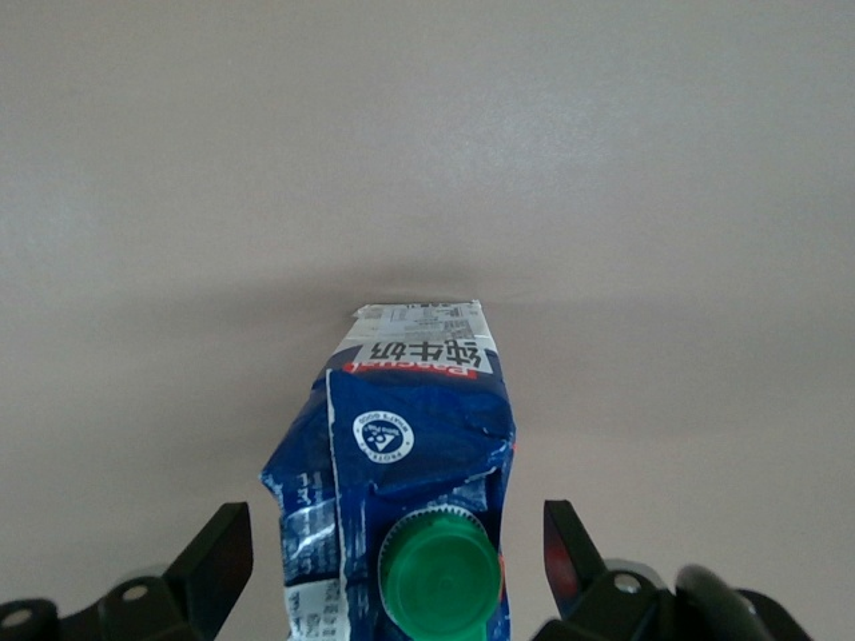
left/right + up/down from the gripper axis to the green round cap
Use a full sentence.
Centering the claw on the green round cap means moving it 1.3cm right and 0.1cm down.
